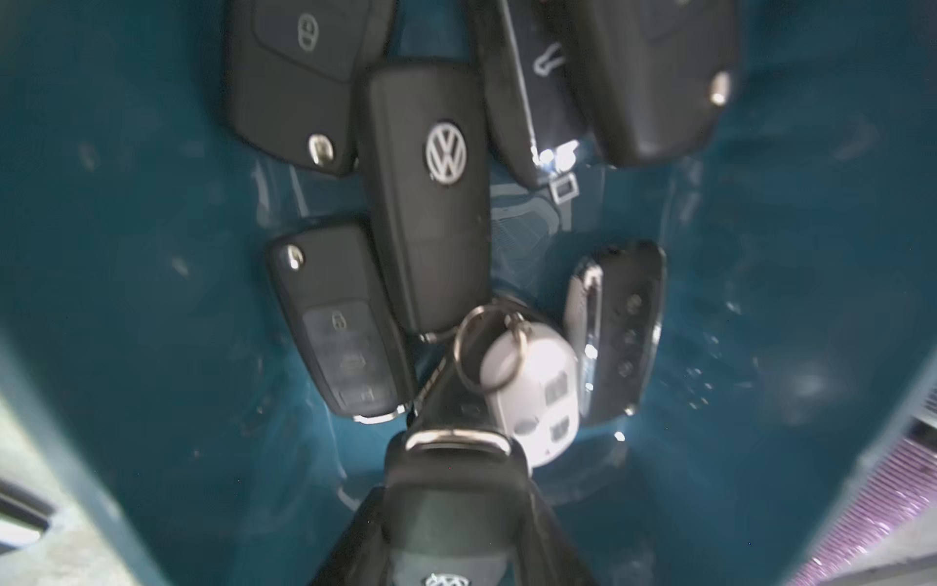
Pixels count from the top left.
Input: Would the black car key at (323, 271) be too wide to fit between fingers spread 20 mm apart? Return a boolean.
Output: true
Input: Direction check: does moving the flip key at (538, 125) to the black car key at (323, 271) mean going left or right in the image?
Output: left
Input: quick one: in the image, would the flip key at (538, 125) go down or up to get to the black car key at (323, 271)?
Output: down
